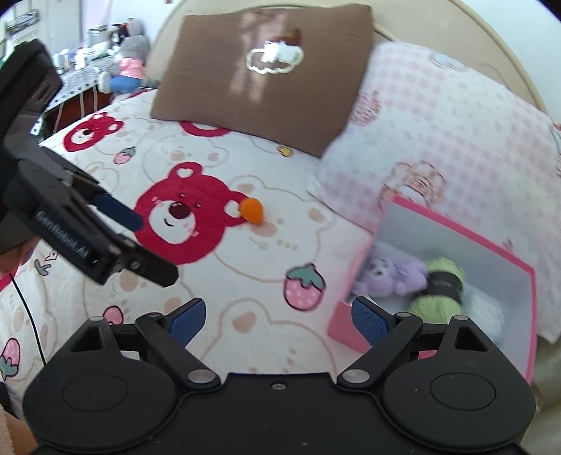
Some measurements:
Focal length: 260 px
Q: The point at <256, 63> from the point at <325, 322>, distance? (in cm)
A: About 55.4 cm
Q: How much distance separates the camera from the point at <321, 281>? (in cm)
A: About 38.8 cm
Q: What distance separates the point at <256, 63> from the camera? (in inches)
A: About 19.5 in
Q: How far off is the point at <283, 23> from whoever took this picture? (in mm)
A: About 440 mm
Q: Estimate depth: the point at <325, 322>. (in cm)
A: About 34.8 cm
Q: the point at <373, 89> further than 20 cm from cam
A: Yes
